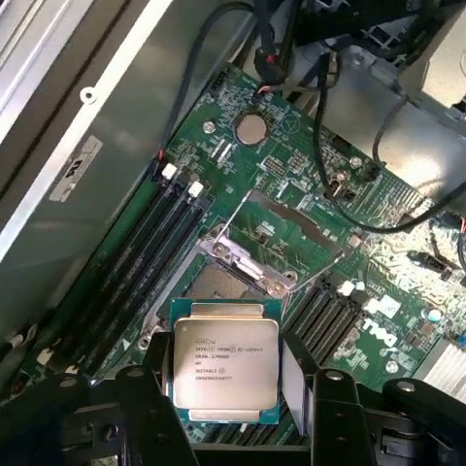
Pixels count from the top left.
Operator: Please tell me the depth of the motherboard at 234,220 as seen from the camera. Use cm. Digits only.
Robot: 25.9
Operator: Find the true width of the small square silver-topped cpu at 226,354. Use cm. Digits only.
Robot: 3.8
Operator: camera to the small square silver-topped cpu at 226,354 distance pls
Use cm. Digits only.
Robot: 14.1
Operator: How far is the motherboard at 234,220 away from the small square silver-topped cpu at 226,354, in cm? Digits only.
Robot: 13.1
